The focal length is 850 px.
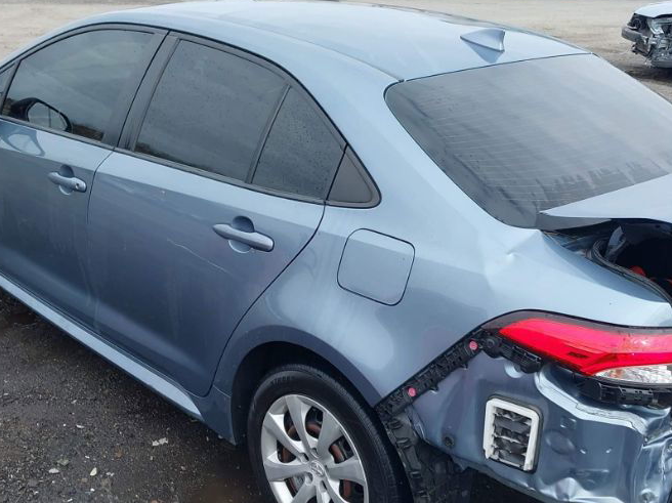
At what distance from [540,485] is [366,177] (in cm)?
99

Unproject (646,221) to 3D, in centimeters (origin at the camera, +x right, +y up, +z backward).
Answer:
(79, 8, -215)

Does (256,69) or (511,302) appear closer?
(511,302)

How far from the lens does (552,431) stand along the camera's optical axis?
6.91 ft

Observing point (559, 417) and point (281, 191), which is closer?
point (559, 417)

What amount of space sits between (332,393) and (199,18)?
64.7 inches

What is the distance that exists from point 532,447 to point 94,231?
197 centimetres

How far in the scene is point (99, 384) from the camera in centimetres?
385

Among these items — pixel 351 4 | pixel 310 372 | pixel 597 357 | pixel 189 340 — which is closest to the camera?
pixel 597 357

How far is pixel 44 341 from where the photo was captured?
423 cm

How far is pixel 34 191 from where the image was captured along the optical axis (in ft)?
12.1

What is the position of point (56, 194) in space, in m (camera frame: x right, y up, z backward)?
(-1.16, 0.24, -3.55)

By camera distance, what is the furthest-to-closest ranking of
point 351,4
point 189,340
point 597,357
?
point 351,4, point 189,340, point 597,357

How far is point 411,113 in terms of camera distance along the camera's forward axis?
8.63ft

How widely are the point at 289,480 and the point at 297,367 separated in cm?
46

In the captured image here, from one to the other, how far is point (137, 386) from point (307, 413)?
56.5 inches

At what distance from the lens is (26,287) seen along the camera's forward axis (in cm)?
397

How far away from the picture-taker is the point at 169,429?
352 cm

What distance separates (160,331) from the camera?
318 centimetres

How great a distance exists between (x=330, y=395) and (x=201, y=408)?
0.76 meters

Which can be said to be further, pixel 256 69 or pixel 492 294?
pixel 256 69

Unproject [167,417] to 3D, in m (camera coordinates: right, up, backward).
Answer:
(-0.71, -0.70, -3.61)

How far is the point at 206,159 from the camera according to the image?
119 inches
